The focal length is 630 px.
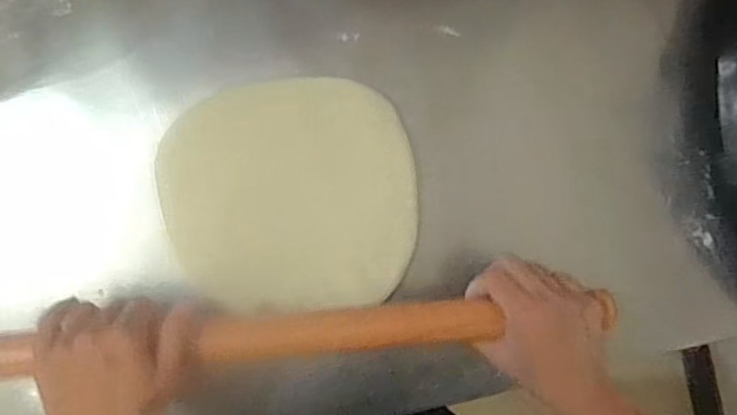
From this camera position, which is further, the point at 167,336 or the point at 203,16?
the point at 203,16

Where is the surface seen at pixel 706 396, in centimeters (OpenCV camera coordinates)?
(71.5, 39.9, 132.4)

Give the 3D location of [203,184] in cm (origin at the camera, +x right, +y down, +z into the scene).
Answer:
(-14.7, -2.0, 55.5)

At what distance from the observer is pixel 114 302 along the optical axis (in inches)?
18.35

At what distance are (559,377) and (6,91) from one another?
0.51 m

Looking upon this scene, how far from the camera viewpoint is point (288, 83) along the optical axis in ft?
1.79

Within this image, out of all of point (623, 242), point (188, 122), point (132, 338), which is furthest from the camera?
point (623, 242)

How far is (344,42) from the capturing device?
22.38 inches

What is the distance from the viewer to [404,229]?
55.3cm

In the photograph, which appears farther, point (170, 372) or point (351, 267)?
point (351, 267)

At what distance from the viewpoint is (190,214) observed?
1.817ft

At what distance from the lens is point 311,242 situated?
562 millimetres

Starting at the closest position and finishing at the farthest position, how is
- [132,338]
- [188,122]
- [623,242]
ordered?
[132,338]
[188,122]
[623,242]

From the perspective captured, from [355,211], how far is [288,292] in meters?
0.09

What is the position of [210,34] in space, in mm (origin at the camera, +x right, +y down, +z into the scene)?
(-141, -154, 558)

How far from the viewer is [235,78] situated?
0.57 metres

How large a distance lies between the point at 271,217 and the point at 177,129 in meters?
0.11

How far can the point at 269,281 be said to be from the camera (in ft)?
1.85

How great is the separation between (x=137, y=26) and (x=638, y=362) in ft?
4.43

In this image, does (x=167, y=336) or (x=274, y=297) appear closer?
(x=167, y=336)

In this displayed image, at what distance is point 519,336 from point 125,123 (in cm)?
38.6

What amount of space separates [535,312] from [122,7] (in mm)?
423

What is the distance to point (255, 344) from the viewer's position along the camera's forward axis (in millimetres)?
480
